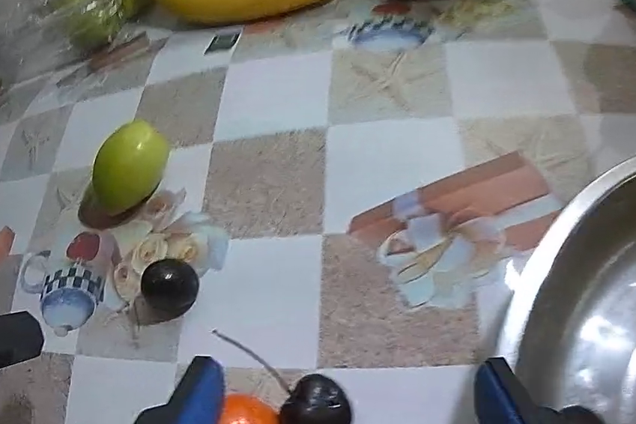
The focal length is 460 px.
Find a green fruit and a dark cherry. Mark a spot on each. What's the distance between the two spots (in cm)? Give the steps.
Green fruit: at (128, 166), depth ≈ 21.8 cm
Dark cherry: at (316, 408), depth ≈ 16.0 cm
Gap in the image plane ≈ 14.3 cm
Depth gap = 21.8 - 16.0 = 5.8 cm
Total distance = sqrt(gap in the image plane^2 + depth gap^2) = sqrt(14.3^2 + 5.8^2) = 15.4 cm
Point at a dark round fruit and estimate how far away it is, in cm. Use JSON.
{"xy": [169, 283], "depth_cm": 19.4}
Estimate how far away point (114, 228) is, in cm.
24.0
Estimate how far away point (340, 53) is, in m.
0.261
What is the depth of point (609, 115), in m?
0.210
